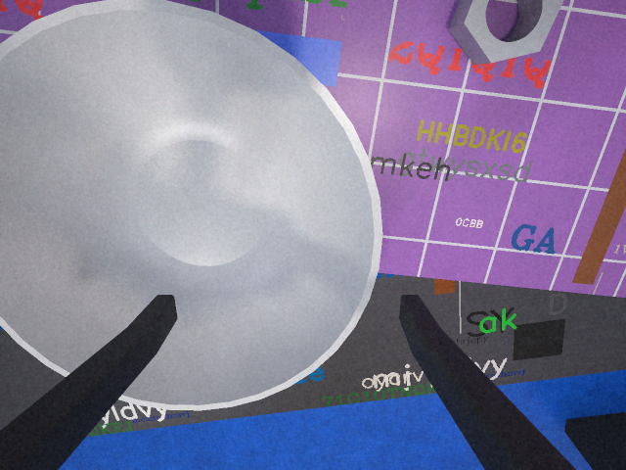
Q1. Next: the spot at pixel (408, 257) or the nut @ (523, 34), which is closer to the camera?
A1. The nut @ (523, 34).

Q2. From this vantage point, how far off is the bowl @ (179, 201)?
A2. Approx. 18.2 cm.

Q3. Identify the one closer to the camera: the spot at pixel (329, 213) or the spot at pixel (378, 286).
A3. The spot at pixel (329, 213).

